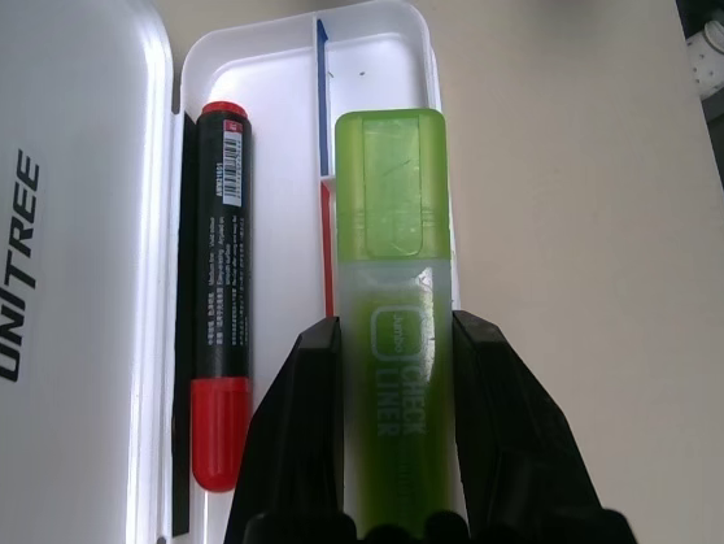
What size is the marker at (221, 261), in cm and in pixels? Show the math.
Real size ≈ 12.4 cm
Endpoints: (220, 491), (222, 101)
Size in the image = √((222 − 220)² + (491 − 101)²) = 390 px
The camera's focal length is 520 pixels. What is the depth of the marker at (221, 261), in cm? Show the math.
Depth = focal length × real size ÷ size in the image = 520 × 12.4 ÷ 390 = 16.5 cm
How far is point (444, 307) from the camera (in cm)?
11.0
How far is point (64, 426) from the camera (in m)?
0.12
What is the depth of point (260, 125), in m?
0.18
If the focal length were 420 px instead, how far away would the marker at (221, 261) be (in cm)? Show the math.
Depth = focal length × real size ÷ size in the image = 420 × 12.4 ÷ 390 = 13.4 cm
